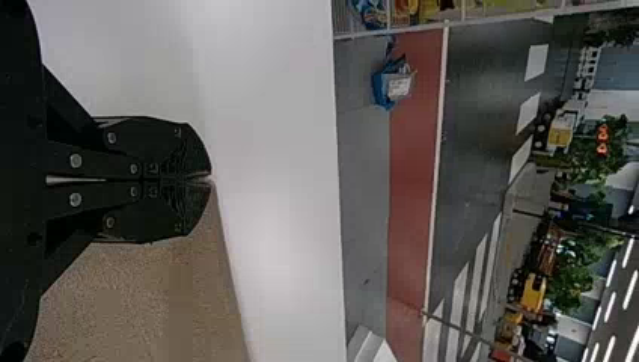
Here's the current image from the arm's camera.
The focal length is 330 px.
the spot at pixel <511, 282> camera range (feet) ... 28.2
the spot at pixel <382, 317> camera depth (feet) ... 8.8
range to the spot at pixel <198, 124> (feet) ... 1.0
